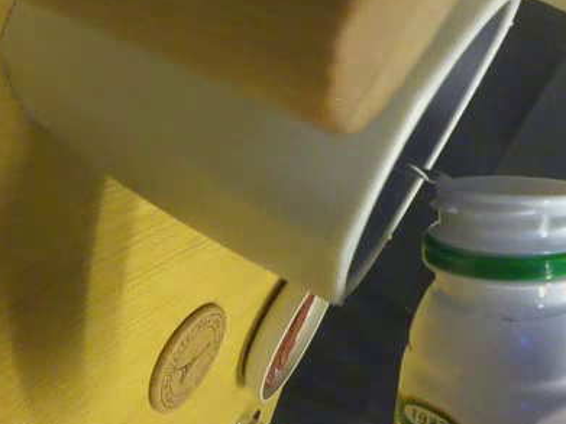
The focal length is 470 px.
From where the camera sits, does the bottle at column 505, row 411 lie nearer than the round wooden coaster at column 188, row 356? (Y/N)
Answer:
Y
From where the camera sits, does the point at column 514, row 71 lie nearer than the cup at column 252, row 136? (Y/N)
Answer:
N
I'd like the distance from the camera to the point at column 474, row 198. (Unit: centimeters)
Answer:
8.5 centimeters
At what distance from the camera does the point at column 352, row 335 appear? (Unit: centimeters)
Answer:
95.5 centimeters
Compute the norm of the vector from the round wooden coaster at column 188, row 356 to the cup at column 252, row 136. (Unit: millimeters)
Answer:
314 millimeters
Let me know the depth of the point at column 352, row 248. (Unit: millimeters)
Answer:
74 millimeters
